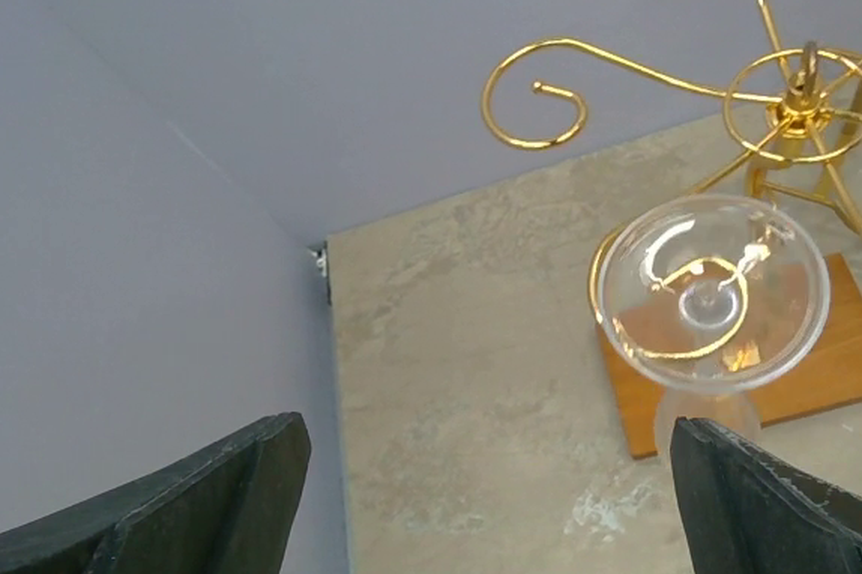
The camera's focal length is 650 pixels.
Query: How much space is there between your fingertips and the gold curled rack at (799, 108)? A rough figure will do. Say it as you would aloud.
Result: Nineteen centimetres.
